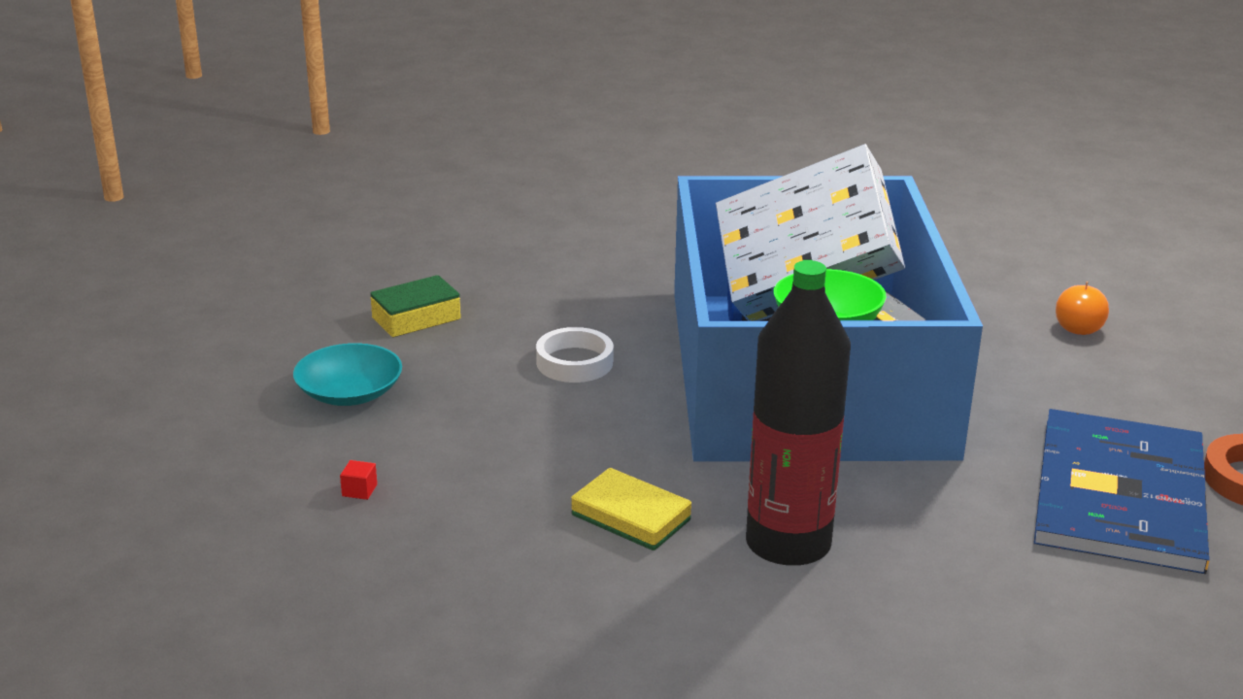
Input: How far off is the book at (x=1124, y=491) from whoever took this picture?
Output: 1.62 meters
Input: For my depth test, please say which of the bottle at (x=797, y=424) and the point at (x=550, y=357) is the farther object.
Output: the point at (x=550, y=357)
Input: distance the bottle at (x=797, y=424) and the point at (x=890, y=122)
Output: 1.26 meters
Input: What is the distance between the camera and the sponge at (x=415, y=306)?
Output: 1.93 meters
Input: Which is more close to camera, the bowl at (x=348, y=373) or the point at (x=885, y=89)?
Output: the bowl at (x=348, y=373)
Input: I'd like to know which is nearer the camera: the point at (x=1160, y=575) or the point at (x=1219, y=414).
Output: the point at (x=1160, y=575)
Input: Find the distance between the point at (x=487, y=609) and the camera.
Output: 1.47 meters
